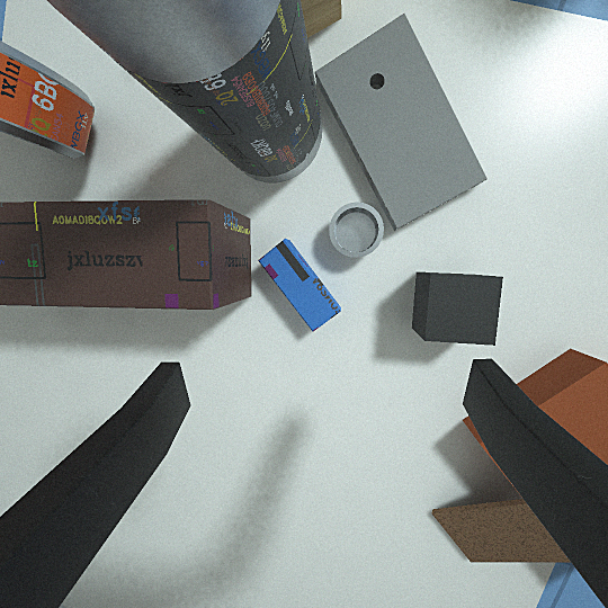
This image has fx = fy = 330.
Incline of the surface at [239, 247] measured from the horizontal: 90 degrees
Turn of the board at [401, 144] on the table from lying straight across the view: 61 degrees
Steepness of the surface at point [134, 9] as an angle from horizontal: 66 degrees
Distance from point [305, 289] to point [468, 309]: 8.7 centimeters
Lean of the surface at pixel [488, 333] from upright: 90 degrees
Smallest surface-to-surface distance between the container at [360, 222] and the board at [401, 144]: 0.6 centimeters
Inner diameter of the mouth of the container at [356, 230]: 2.5 centimeters
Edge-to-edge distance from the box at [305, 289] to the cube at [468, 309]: 4.4 centimeters
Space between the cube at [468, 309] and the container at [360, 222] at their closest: 2.9 centimeters
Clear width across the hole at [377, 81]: 0.8 centimeters
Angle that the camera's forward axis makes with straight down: 10 degrees
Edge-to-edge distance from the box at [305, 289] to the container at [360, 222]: 1.9 centimeters
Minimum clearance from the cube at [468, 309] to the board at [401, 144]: 2.8 centimeters
